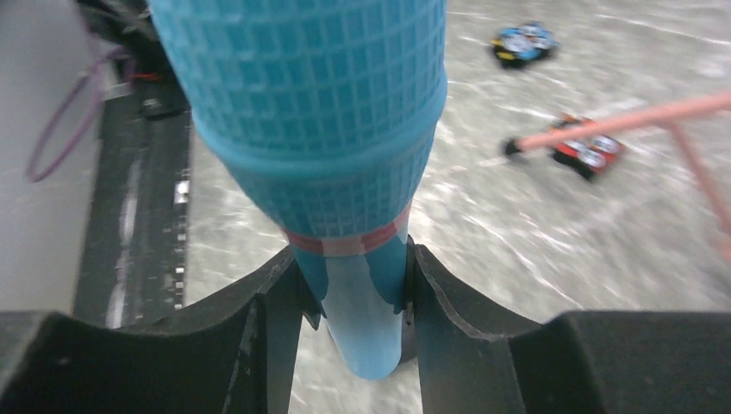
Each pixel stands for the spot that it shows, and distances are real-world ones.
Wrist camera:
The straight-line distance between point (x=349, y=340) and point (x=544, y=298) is 271 mm.
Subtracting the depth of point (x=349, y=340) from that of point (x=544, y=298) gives 209 mm.
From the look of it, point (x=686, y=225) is 363 mm from the camera.
